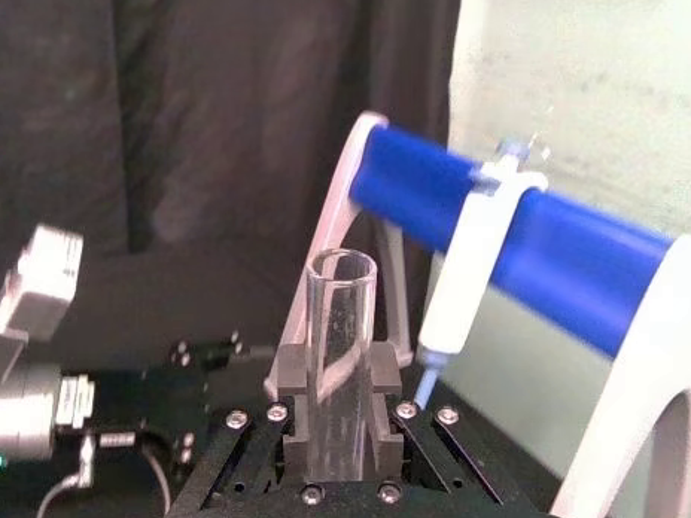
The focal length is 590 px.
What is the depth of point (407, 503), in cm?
9.6
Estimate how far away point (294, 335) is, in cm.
54.8
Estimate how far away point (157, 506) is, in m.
0.44
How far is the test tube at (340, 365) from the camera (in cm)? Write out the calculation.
True span: about 1.5 cm
Endpoints: (307, 365), (367, 365)
Apparent span = 367 - 307 = 60 px
Depth = focal length * true span / apparent span = 590 * 1.5 / 60 = 14.8 cm
